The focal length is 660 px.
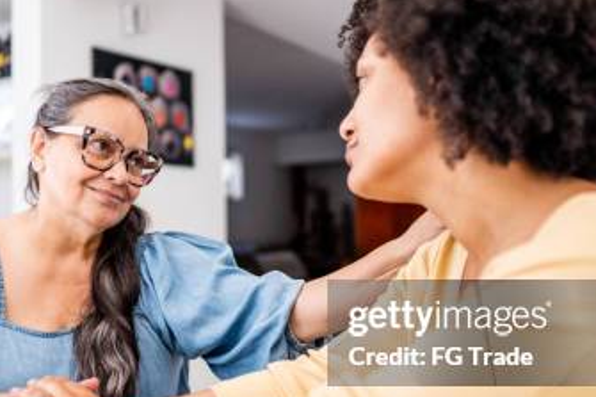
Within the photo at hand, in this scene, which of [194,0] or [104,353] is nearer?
[104,353]

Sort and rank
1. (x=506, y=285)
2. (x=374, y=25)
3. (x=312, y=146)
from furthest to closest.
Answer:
(x=312, y=146)
(x=374, y=25)
(x=506, y=285)

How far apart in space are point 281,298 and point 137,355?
0.30m

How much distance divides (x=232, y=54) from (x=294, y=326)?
5.78 meters

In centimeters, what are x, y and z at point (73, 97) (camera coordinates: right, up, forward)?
(-46, 21, 131)

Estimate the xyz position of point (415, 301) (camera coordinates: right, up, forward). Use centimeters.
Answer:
(18, -16, 106)

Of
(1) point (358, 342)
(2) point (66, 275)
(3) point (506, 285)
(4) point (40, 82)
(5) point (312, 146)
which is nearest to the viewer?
(3) point (506, 285)

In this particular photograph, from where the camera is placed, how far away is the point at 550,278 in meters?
0.64

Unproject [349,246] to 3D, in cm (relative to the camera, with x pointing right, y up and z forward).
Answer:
(96, -92, 1274)

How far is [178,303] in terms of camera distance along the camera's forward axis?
4.20ft

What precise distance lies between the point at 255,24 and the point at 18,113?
2.54 meters

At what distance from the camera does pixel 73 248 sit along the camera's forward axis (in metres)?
1.30

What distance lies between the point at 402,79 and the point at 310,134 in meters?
12.2

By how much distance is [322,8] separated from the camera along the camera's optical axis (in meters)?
5.21

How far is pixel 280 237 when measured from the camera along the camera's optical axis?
13.4 m

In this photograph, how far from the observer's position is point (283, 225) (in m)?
13.5

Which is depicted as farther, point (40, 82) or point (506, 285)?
point (40, 82)

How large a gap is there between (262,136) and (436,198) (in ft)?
39.9

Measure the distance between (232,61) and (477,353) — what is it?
6.68 meters

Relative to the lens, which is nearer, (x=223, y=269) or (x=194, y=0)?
(x=223, y=269)

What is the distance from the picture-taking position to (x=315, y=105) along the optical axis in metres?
10.1

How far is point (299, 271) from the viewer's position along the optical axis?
5.01 metres

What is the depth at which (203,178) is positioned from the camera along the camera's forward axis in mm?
4321
